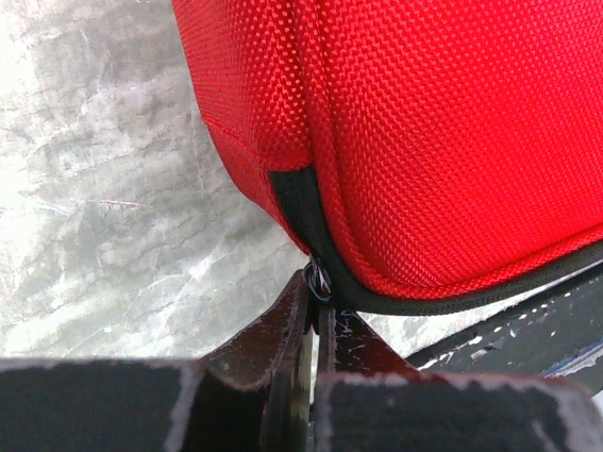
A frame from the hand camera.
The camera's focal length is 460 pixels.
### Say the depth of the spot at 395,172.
9.8 centimeters

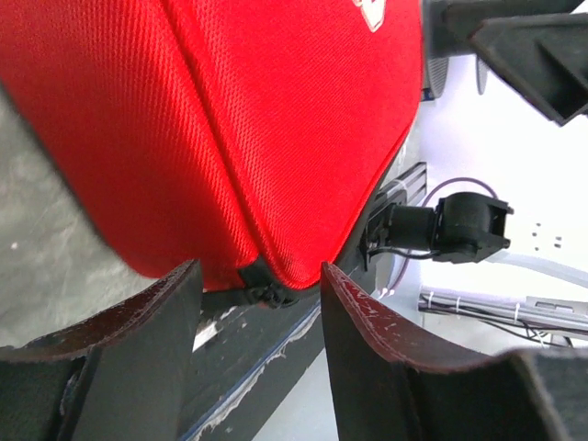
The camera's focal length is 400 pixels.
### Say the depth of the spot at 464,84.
73.3 centimeters

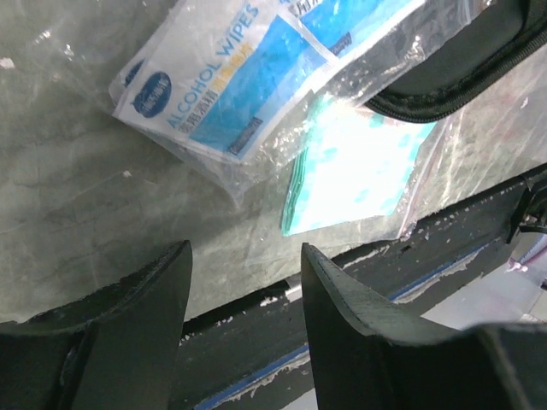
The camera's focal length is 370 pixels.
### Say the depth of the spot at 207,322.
18.1 centimeters

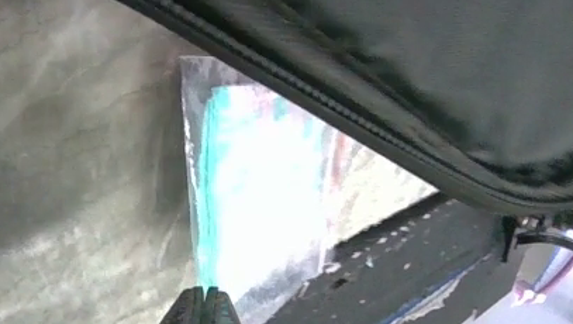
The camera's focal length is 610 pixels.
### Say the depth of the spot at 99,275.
18.4 centimeters

